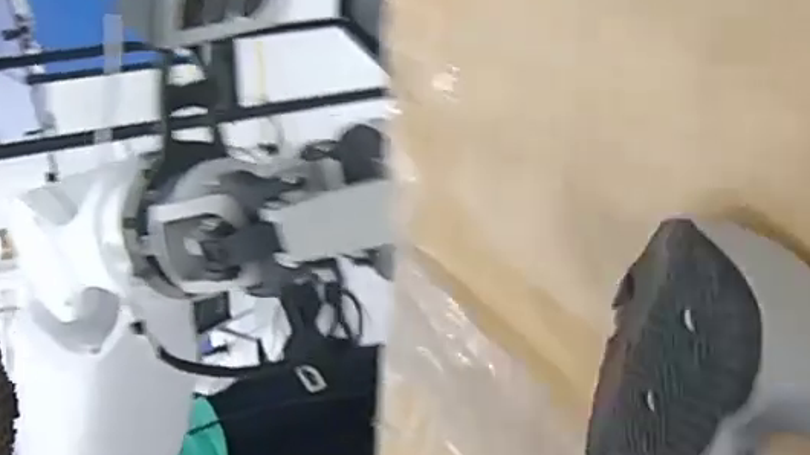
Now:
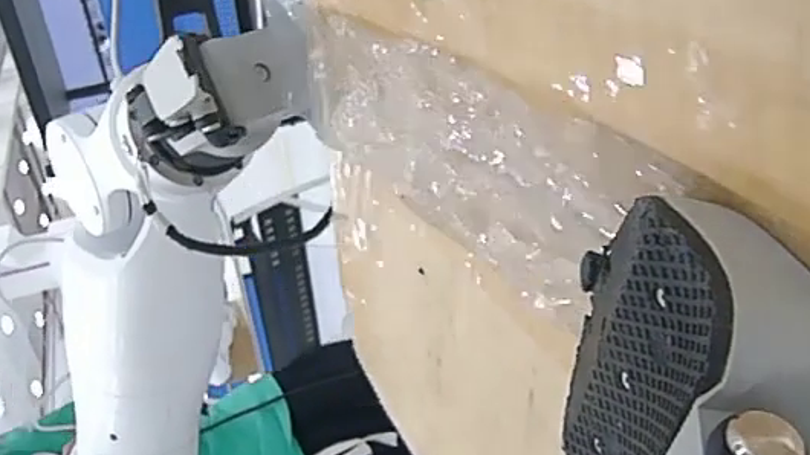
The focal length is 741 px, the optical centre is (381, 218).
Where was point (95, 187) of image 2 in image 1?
[67, 273]
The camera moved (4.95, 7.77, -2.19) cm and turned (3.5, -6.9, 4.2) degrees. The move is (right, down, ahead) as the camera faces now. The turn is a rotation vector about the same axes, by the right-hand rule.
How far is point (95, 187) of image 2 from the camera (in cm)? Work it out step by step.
In image 1: (67, 273)
Lens distortion: small
Without the rotation = (67, 273) rotated by (-3.5, 6.9, -4.2) degrees = (172, 334)
Shift in y = 334 - 187 = 147 px
Pixels from centre = 334 - 218 = 116 px
Depth = (focal length * move down - pixels from centre * move ahead) / shift = (741 * 7.77 - 116 * (-2.19)) / 147 = (5757.57 - (-254.04)) / 147 = 6011.61 / 147 = 40.9 cm
